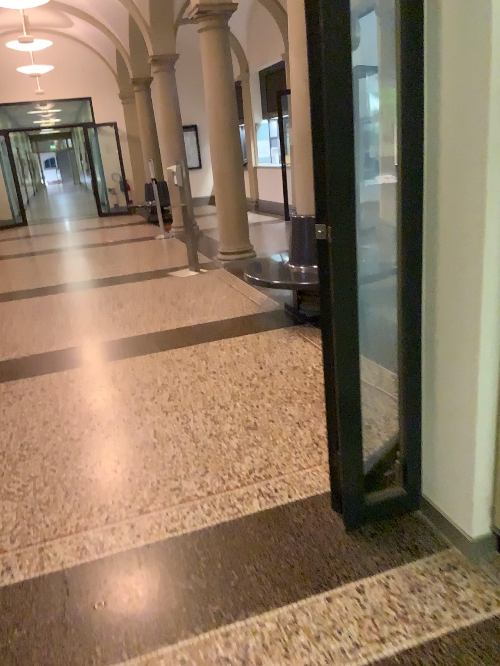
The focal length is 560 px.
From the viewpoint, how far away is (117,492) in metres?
2.55

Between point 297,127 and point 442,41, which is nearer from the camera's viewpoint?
point 442,41

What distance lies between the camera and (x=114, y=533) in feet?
7.45

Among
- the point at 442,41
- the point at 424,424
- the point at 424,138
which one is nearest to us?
the point at 442,41

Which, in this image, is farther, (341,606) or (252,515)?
(252,515)

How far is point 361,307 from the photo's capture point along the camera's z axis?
232cm

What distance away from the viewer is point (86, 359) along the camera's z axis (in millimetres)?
4301

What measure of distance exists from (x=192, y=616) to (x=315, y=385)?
6.09 ft

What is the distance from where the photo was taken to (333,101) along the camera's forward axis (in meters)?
1.68

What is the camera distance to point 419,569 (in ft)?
6.33

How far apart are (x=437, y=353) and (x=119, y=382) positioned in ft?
8.03

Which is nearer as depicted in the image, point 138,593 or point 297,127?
point 138,593

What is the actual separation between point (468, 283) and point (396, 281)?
29cm

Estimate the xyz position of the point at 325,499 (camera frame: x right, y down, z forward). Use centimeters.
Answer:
(32, 73, 234)

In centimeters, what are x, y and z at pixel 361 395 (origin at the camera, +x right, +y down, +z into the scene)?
(49, 30, 241)

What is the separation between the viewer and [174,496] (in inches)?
97.5

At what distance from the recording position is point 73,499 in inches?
99.3

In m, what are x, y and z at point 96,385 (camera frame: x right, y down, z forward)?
(-1.04, 0.41, 3.80)

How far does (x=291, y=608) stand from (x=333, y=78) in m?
1.68

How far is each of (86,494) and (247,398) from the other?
1.17m

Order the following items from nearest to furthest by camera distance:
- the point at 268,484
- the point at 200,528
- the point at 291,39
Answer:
the point at 200,528
the point at 268,484
the point at 291,39

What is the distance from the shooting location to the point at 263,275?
14.8 feet

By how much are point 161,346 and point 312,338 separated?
1.20 m
